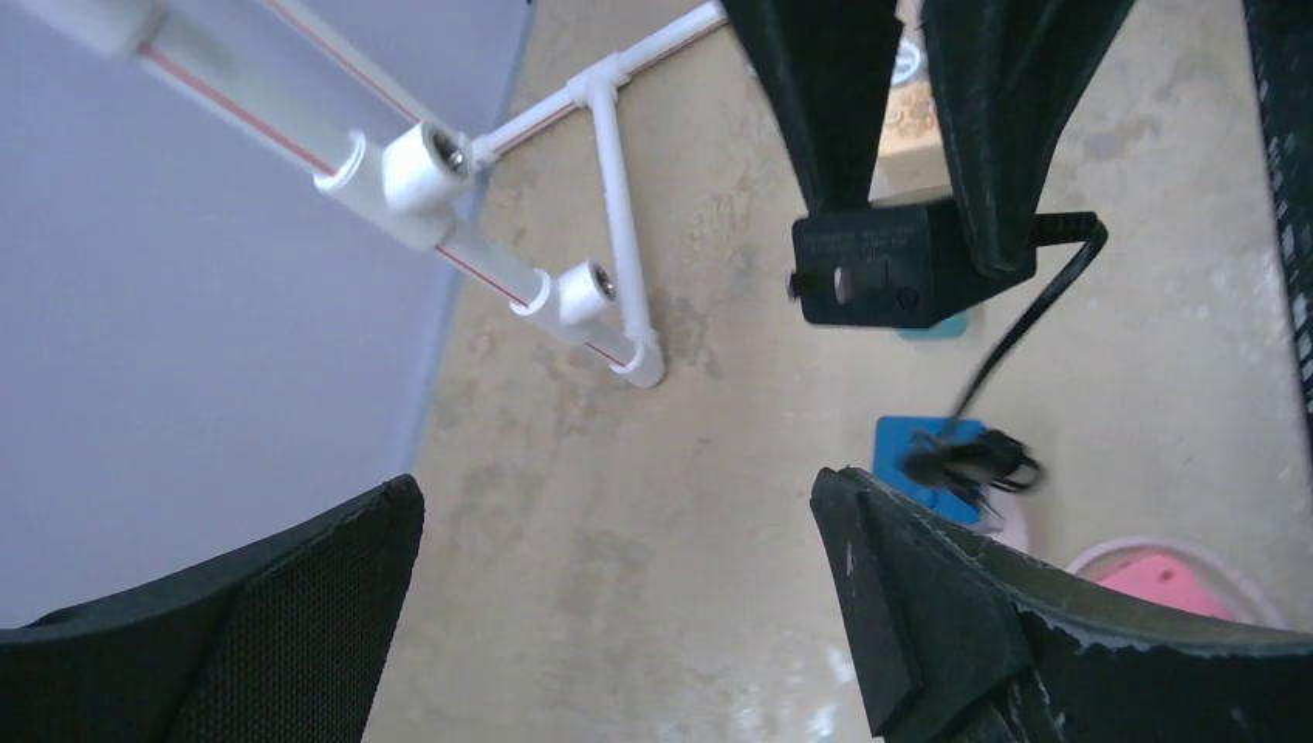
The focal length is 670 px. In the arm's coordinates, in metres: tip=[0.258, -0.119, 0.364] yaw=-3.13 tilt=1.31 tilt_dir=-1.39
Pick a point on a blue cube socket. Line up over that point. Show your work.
Blue cube socket: pixel (895, 426)
Spot straight below the gripper: (933, 607)
Error right in the image ≈ 0.009 m (as if seen from straight overhead; perspective puts the point's pixel left of the landing spot)
Error up in the image ≈ 0.093 m
Image right, in the arm's axes = (cos(yaw), sin(yaw)) = (cos(-3.13), sin(-3.13)) = (-1.000, -0.012)
Image up, in the arm's axes = (-sin(yaw), cos(yaw)) = (0.012, -1.000)
Move = error right × image right + error up × image up = 0.009 × (-1.000, -0.012) + 0.093 × (0.012, -1.000) = (-0.008, -0.093) m
Goal = tip + move = (0.258, -0.119) + (-0.008, -0.093) = (0.250, -0.212) m
Length of the move = √((-0.008)² + (-0.093)²) = 0.093 m
Already lined up (within 0.02 m)? 0.093 ≥ 0.02, so no
